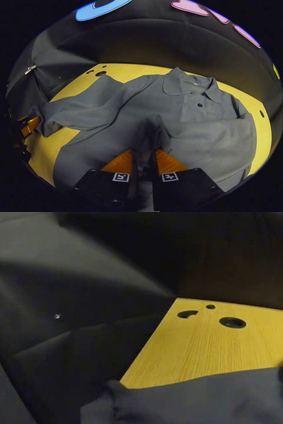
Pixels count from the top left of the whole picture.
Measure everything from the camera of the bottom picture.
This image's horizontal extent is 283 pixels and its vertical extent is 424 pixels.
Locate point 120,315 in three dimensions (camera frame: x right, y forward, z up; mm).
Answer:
(-50, 509, 6)

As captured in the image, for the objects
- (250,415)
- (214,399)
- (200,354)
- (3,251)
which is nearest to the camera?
(250,415)

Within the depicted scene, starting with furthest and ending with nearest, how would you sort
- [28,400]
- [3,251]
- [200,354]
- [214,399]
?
[28,400] → [3,251] → [200,354] → [214,399]

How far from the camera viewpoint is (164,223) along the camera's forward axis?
1.323ft

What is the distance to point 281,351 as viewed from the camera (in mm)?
279

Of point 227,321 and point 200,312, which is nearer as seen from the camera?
point 227,321

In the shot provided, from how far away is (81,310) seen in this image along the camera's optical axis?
47.2 centimetres

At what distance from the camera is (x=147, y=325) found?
0.527 m

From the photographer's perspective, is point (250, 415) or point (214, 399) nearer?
point (250, 415)

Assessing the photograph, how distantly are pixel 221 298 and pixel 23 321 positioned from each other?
46.5cm

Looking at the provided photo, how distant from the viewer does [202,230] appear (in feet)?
1.301

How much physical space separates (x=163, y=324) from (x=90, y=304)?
186mm

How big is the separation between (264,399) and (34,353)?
0.454 m

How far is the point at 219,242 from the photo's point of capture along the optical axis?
0.404 metres

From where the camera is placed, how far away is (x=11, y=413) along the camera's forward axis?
14.01 inches

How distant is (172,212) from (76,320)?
0.343 meters

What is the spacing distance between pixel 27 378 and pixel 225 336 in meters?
0.435

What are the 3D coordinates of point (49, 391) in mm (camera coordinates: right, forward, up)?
(-223, 450, -197)

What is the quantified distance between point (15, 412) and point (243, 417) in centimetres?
45.3

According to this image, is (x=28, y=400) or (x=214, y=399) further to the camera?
(x=28, y=400)

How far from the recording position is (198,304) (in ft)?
1.575

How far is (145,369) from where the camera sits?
0.260m

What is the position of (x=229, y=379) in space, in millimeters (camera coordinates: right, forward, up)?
(100, 211, -73)
